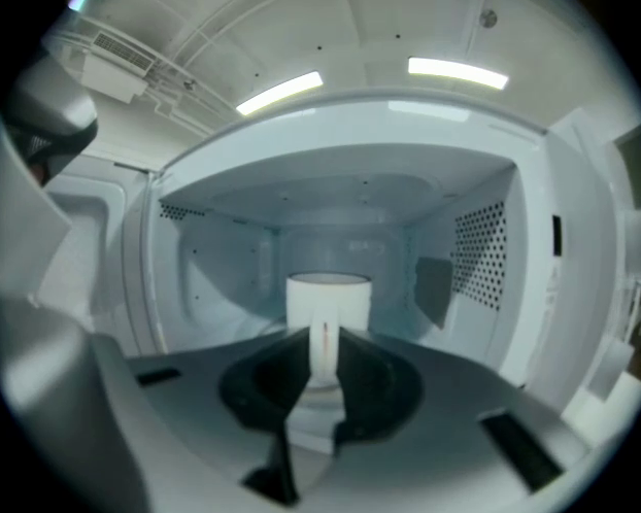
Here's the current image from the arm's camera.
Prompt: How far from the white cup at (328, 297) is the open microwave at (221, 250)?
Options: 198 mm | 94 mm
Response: 198 mm

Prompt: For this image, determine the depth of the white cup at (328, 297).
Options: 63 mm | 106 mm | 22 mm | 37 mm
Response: 106 mm

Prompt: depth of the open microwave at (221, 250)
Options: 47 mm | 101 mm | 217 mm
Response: 217 mm

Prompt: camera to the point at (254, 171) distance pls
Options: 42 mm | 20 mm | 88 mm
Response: 88 mm

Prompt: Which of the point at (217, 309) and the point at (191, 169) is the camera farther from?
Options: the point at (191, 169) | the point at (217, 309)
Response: the point at (217, 309)

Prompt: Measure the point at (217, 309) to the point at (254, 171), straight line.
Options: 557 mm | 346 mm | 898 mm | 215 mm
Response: 215 mm

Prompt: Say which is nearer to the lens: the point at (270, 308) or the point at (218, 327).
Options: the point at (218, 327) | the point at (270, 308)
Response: the point at (218, 327)

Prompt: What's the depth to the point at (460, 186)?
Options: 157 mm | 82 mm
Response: 82 mm

